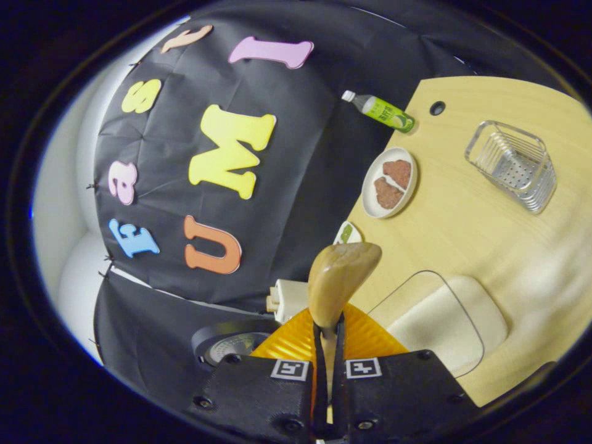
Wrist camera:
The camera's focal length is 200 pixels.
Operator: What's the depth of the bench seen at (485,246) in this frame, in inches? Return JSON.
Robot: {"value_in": 7.2}
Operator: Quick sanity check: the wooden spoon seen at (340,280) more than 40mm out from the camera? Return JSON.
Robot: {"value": true}
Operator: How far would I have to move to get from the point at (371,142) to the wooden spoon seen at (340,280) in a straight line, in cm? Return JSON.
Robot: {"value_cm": 69.8}
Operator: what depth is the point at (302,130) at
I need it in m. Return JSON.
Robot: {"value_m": 0.626}
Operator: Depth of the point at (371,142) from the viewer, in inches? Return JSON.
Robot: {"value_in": 24.9}
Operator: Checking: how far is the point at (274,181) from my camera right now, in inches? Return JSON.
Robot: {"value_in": 28.8}
